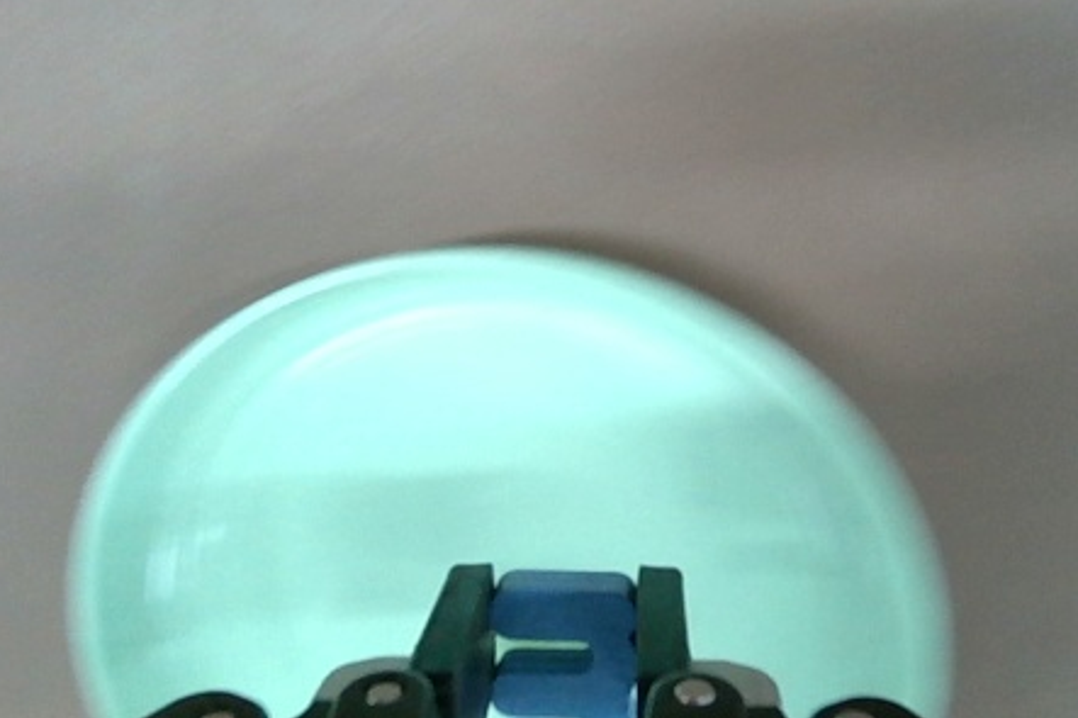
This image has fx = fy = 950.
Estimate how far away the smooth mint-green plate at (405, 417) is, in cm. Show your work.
Real size ≈ 19.0 cm
Edge pixels: (89, 491), (904, 482)
Size in the image = √((904 - 89)² + (491 - 482)²) = 815 px
Depth = focal length × real size / size in the image = 950 × 19.0 / 815 = 22.1 cm
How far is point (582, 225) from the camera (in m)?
0.217
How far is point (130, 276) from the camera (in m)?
0.228
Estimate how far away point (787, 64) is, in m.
0.204
